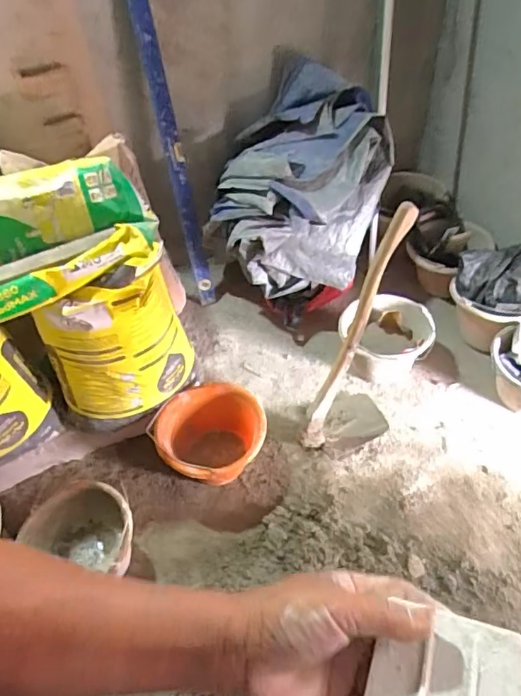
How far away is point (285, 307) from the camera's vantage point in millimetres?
1694

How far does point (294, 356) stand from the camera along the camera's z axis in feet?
5.459

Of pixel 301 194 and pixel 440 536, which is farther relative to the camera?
pixel 301 194

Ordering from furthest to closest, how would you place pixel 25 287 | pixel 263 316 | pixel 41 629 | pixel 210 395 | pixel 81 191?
pixel 263 316 > pixel 210 395 > pixel 81 191 > pixel 25 287 > pixel 41 629

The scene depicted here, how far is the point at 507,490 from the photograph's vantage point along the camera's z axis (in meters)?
1.307

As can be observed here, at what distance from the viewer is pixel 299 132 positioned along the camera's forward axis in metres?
1.508

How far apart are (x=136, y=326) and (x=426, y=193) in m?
1.136

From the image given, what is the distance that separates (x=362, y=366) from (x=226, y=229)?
1.819 ft

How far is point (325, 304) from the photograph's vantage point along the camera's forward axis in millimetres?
1665

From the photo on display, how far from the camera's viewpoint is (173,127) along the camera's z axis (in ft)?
4.743

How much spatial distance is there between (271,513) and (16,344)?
70.8 centimetres

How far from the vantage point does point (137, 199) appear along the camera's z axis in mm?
1182

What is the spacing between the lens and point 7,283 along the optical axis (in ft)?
3.344

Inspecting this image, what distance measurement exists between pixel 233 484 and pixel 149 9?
113.5 centimetres

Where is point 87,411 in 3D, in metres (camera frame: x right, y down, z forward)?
(-0.413, 0.151, 1.291)

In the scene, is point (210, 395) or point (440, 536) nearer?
point (440, 536)

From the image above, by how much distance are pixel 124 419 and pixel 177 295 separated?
0.467 meters

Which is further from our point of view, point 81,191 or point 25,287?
point 81,191

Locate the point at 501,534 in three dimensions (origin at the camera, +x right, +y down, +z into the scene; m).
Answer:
(0.550, 0.426, 1.234)

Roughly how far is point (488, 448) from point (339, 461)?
0.387 meters

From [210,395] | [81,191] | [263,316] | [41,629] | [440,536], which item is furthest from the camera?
[263,316]

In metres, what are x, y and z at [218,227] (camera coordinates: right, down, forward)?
(-0.122, -0.348, 1.567)

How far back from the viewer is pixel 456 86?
5.541 feet
